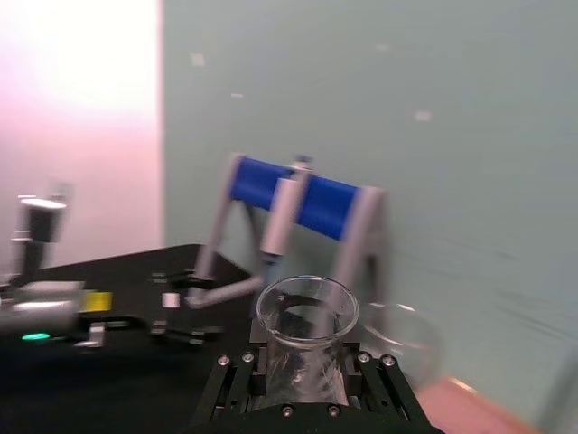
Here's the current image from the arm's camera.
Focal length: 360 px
Q: Could you work out the distance between the wall at <379, 90> and pixel <124, 251>? Answer in meters. Just the number.
A: 0.925
Q: Of the wall at <379, 90> and pixel <461, 408>, which lies nearer to the camera?
A: pixel <461, 408>
Q: distance pixel <461, 408> and pixel <169, 106>
Answer in meters. Just the number.
A: 0.961
Q: What's farther from the viewpoint: pixel <169, 106> or pixel <427, 30>?
A: pixel <169, 106>
Q: Camera-wise, pixel <443, 263> or pixel <38, 227>, which is closer?
A: pixel <38, 227>
